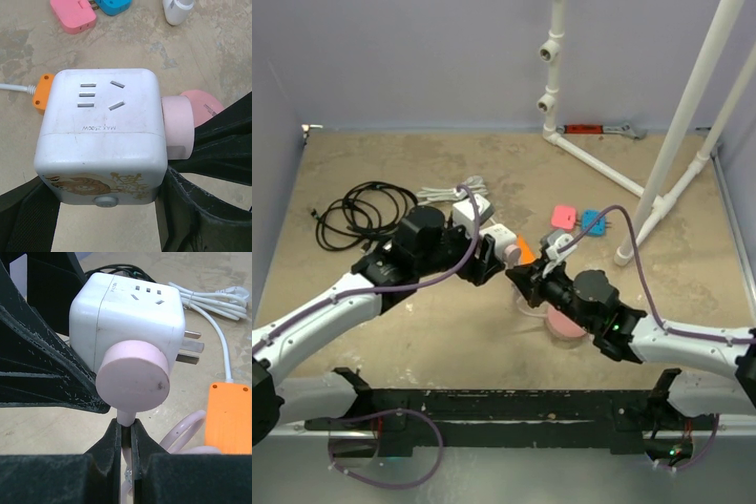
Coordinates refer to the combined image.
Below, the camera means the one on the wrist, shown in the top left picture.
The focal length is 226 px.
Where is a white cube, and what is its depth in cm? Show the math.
Position in the image: (99, 131)
Endpoints: (39, 137), (165, 137)
Span in pixels = 165 - 39 = 126 px
Physical span: about 5.4 cm
Depth = focal length * physical span / span in pixels = 226 * 5.4 / 126 = 9.7 cm
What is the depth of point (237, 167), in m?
0.149
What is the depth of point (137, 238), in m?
0.299
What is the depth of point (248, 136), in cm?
12.9
